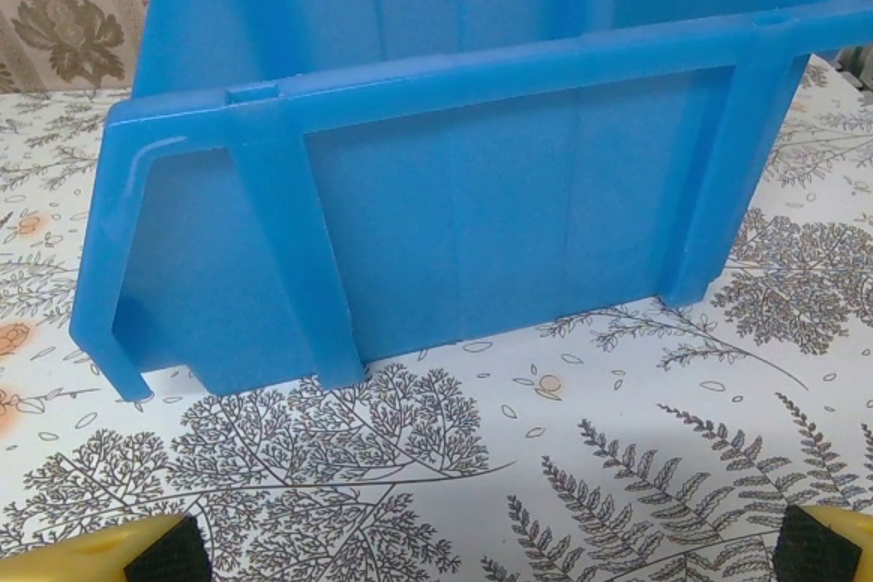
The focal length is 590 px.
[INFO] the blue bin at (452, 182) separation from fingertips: 105 mm
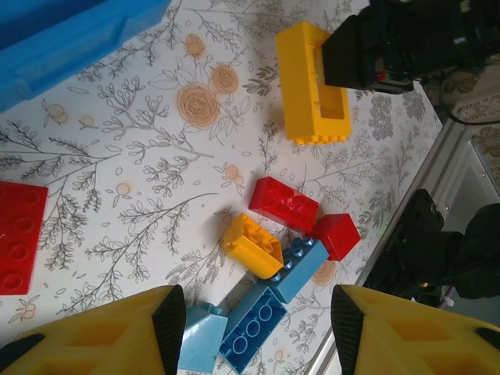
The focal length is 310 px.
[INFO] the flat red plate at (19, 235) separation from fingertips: 159 mm
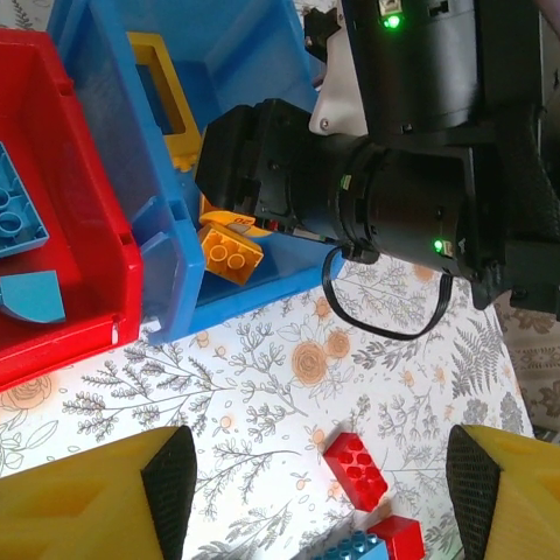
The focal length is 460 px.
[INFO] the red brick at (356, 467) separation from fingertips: 331 mm
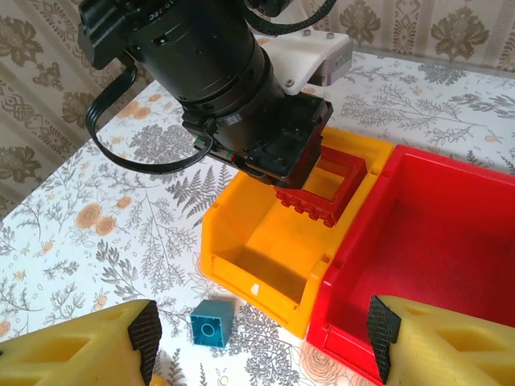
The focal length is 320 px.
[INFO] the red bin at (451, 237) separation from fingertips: 267 mm
